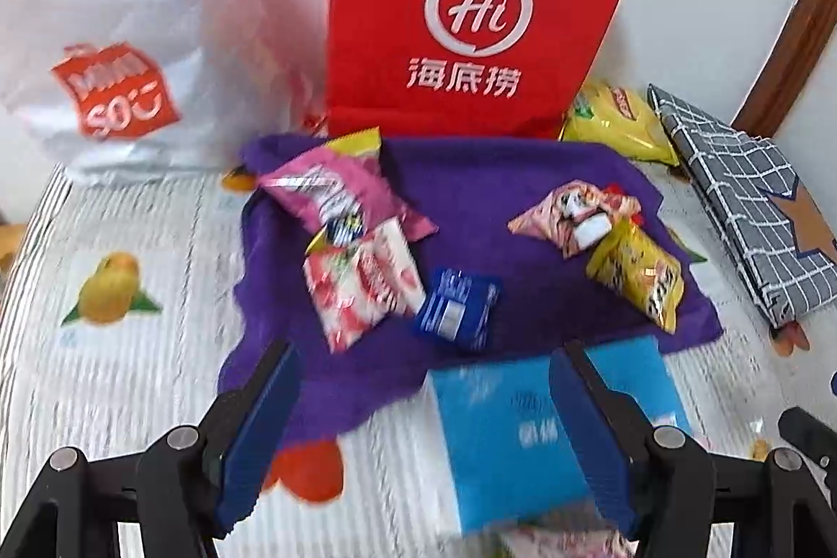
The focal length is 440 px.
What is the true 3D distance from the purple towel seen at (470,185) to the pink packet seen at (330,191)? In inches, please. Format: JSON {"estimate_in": 6.0}
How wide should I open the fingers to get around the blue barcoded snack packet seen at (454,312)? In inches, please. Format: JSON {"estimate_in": 1.7}
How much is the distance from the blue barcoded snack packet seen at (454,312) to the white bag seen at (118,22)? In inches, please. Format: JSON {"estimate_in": 11.5}
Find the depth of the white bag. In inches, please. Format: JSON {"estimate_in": 8.0}
